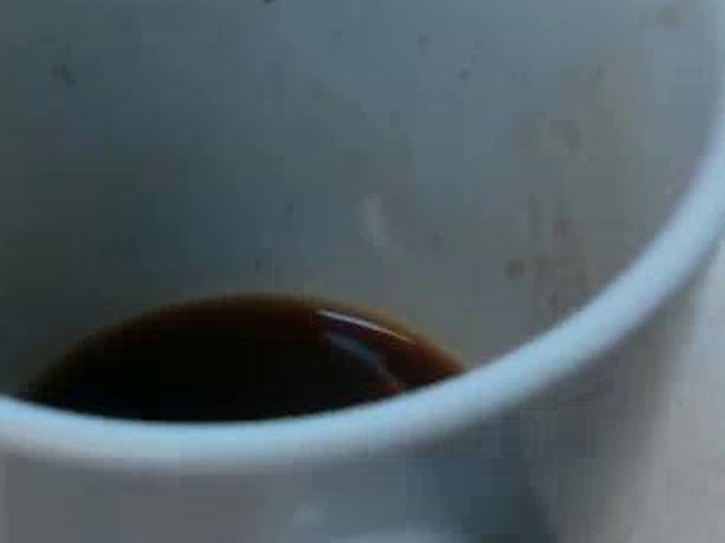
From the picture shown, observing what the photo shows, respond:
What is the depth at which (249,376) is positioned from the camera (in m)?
0.18

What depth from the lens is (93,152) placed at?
0.17m

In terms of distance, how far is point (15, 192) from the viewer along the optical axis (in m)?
0.16

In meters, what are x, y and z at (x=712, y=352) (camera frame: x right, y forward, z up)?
(0.052, 0.219, -0.012)

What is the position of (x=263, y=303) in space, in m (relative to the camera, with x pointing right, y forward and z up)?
(-0.013, 0.190, -0.004)

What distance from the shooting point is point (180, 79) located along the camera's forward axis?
0.533 feet

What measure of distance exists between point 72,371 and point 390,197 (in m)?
0.04

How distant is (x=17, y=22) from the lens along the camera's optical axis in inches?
5.70

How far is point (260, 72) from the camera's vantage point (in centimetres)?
16.4

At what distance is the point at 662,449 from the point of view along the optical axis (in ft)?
0.68

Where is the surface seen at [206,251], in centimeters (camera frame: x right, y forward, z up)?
(-2.0, 18.4, 0.3)

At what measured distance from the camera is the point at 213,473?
94mm

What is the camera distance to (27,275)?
16.8 centimetres

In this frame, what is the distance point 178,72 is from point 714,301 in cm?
10.1

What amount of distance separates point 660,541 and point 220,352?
0.217 feet
